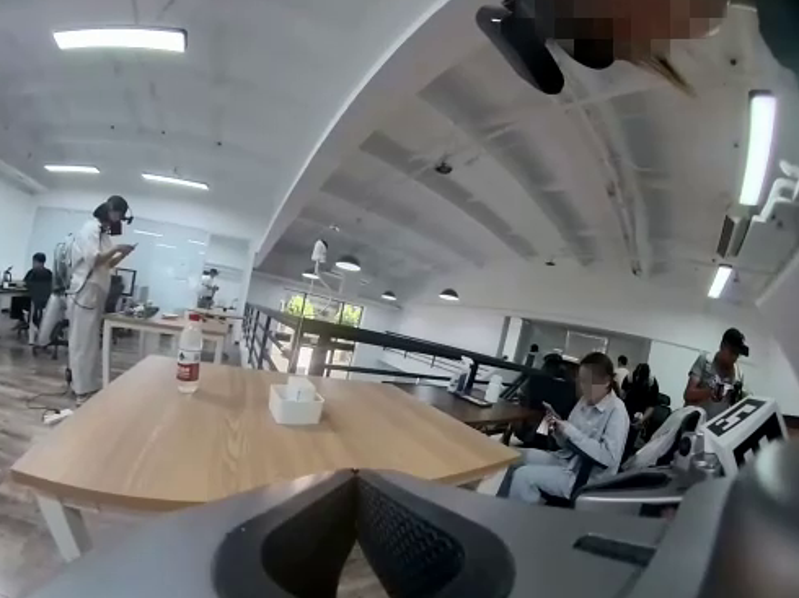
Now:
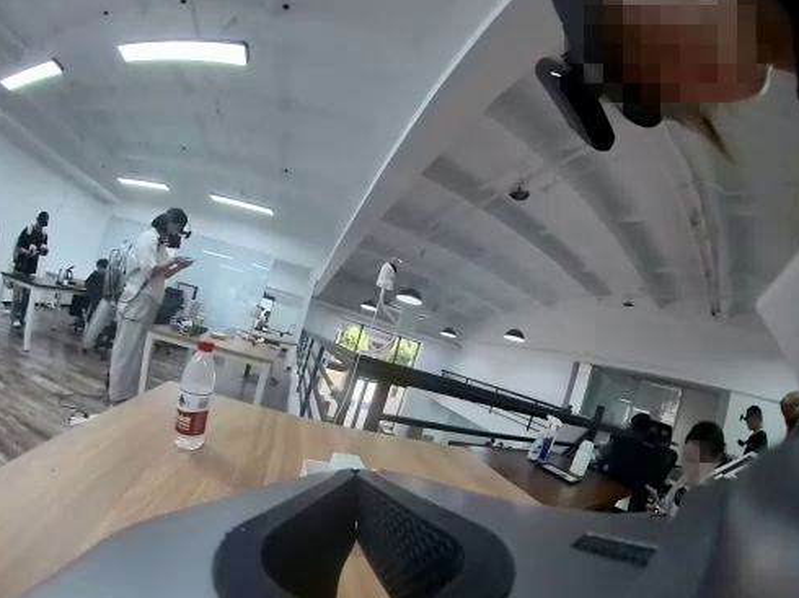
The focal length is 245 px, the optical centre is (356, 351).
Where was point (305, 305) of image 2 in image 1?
[246, 278]
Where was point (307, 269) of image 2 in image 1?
[245, 241]
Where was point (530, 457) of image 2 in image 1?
[450, 389]
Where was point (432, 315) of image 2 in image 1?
[373, 279]
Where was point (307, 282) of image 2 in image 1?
[246, 255]
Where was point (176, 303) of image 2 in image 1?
[118, 290]
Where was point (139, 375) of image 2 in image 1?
[101, 364]
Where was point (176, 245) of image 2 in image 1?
[118, 231]
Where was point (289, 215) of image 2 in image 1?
[224, 189]
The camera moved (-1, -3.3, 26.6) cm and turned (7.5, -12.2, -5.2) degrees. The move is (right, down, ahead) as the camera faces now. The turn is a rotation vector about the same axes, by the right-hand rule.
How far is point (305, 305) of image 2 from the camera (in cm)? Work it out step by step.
In image 1: (246, 278)
Lens distortion: small
Without the rotation = (246, 278) rotated by (-7.5, 12.2, 5.2) degrees = (311, 309)
Parallax in x = 311 − 305 = 6 px, too small to triangulate
Estimated depth ≈ 523.5 cm
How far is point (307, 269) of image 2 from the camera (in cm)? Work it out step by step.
In image 1: (245, 241)
Lens distortion: too large to triangulate
Estimated depth ≈ 532.6 cm
